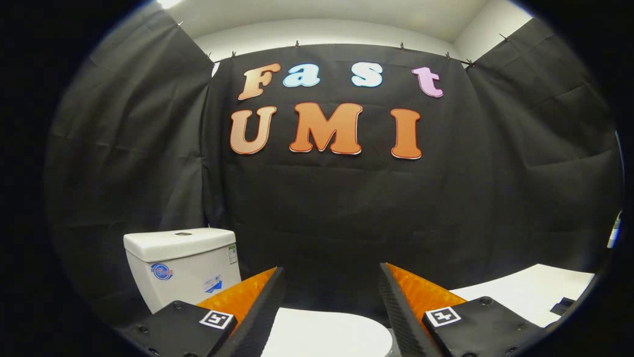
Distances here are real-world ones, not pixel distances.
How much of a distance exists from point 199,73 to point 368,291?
1.968 m

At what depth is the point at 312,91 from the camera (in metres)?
1.083

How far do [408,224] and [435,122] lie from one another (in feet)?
2.131

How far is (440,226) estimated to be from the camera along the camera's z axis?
0.833 m

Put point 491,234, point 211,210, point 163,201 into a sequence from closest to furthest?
point 491,234 < point 163,201 < point 211,210

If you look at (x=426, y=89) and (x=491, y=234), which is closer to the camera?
(x=491, y=234)

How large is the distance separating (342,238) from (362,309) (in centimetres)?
49.6

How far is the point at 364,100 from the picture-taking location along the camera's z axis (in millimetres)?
1016

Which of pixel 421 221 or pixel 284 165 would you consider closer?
pixel 421 221

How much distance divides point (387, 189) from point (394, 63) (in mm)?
950

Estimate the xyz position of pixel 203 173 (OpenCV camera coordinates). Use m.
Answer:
(-0.738, -0.043, 1.159)

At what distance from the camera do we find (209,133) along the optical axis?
3.848 ft

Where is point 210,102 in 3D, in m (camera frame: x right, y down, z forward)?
(-0.771, -0.625, 1.199)

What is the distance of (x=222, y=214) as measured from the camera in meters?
1.121

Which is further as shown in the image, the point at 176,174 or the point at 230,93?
the point at 230,93

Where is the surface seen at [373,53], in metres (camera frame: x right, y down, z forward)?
(0.357, -0.984, 1.068)

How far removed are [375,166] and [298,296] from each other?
90.1 cm

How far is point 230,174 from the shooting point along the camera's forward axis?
1085mm

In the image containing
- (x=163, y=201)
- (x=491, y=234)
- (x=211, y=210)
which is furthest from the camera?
(x=211, y=210)

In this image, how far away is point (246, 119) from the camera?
3.705ft

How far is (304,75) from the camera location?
1.121 meters

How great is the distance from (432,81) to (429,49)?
1.443 ft

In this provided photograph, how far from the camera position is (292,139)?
104.3cm
